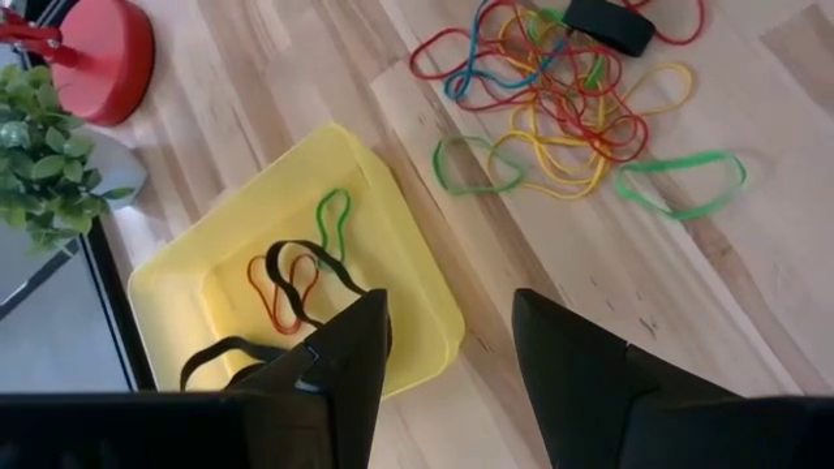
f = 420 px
Which way should the plant seen at (54, 202) slide to reach the farther side edge of the photo, right or left?
=> right
Where should a robot be, left or right of the plant seen at (54, 202), to pull it away from the side edge of the picture it's nearest?
=> right
Drag the yellow bin seen at (196, 301) horizontally toward the nearest side edge of the frame. Which of its sides is at the back, left or right?
=> right
